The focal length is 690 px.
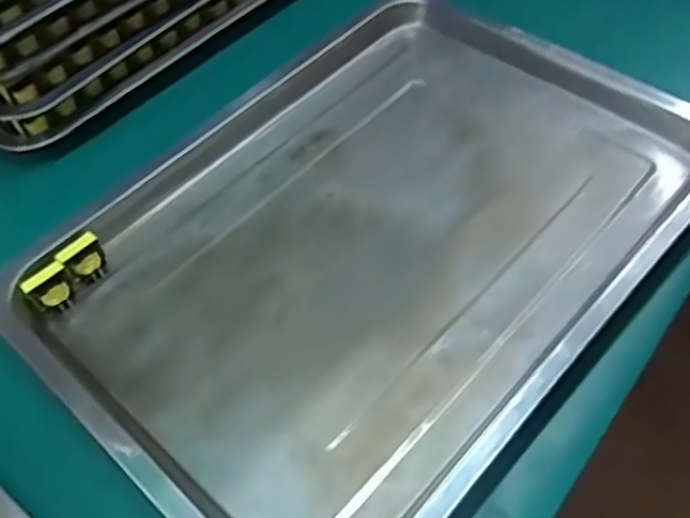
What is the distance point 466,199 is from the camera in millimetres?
448

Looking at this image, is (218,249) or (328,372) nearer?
(328,372)

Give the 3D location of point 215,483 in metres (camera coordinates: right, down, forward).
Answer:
(-0.063, 0.109, 0.340)

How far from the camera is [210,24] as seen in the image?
577mm

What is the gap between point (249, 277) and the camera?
1.379 ft

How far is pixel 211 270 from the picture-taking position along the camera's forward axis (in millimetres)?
424

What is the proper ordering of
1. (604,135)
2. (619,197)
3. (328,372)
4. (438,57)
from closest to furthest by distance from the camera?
(328,372), (619,197), (604,135), (438,57)

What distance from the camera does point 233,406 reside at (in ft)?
1.22

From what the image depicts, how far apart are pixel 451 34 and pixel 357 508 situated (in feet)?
1.21

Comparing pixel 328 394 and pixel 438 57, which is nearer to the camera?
pixel 328 394

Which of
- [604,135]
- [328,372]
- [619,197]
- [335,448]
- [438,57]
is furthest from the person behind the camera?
[438,57]

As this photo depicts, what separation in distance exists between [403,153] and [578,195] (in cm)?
12.1

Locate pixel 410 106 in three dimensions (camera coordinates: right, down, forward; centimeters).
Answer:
(4.8, -11.1, 50.6)

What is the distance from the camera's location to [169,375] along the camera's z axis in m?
0.39

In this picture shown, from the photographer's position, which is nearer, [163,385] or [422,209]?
[163,385]

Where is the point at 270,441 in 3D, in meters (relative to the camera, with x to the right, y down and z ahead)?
(-0.038, 0.092, 0.354)

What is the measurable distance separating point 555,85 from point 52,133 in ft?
1.21

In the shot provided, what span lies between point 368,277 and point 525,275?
9.2cm

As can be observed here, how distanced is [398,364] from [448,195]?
131mm

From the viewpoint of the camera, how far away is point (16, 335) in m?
0.39

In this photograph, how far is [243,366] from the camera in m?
0.39

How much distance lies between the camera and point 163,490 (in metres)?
0.32

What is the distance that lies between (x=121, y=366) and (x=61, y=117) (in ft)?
0.73
